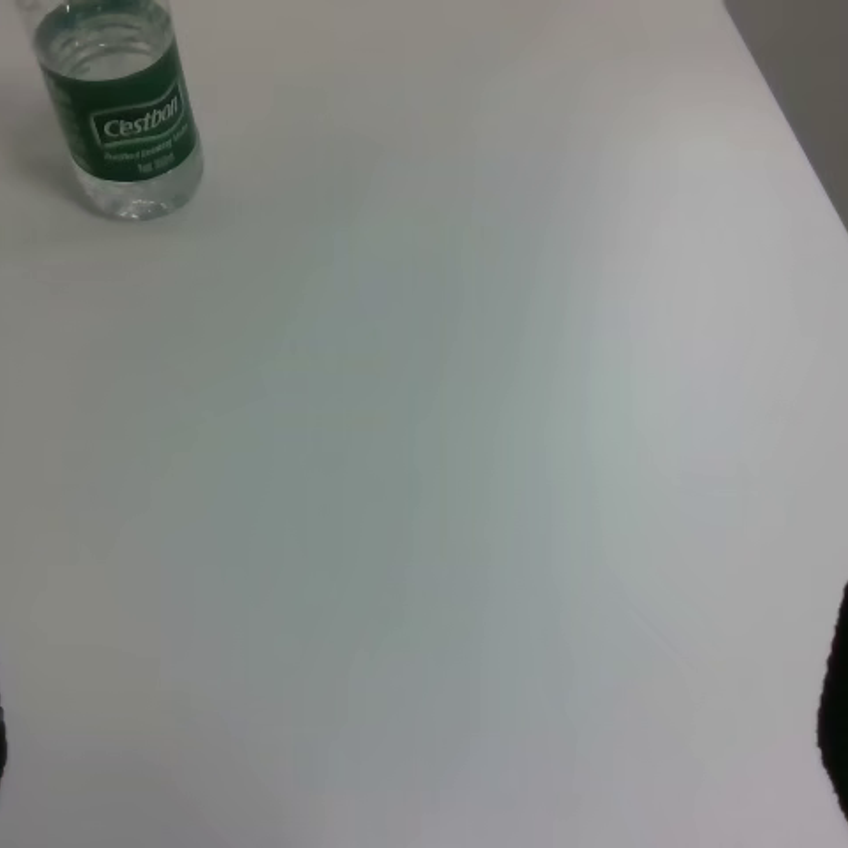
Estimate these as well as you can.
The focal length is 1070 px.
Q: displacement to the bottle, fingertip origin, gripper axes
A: 0.100 m to the left / 0.020 m up / 0.360 m forward.
